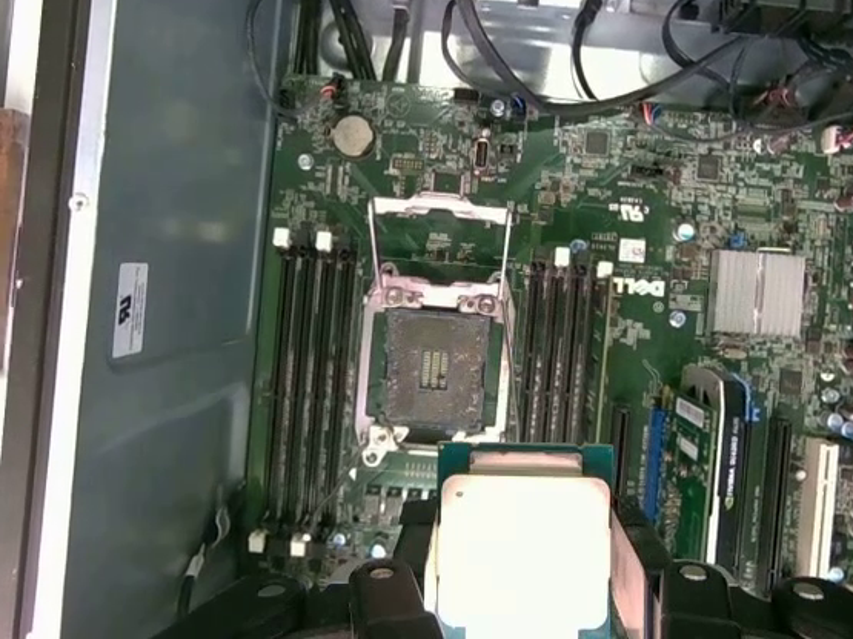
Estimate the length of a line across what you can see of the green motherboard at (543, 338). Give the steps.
Physical size ~ 29.6 cm
Edges: (260, 328), (842, 350)
Size in the image = sqrt((842 - 260)**2 + (350 - 328)**2) = 582 px
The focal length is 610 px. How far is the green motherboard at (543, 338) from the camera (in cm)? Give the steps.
Distance = focal length * physical size / size in the image = 610 * 29.6 / 582 = 31.0 cm
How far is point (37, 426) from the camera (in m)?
0.155
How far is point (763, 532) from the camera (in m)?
0.307
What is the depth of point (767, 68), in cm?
31.9
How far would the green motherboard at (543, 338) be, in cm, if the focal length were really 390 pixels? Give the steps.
Distance = focal length * physical size / size in the image = 390 * 29.6 / 582 = 19.8 cm
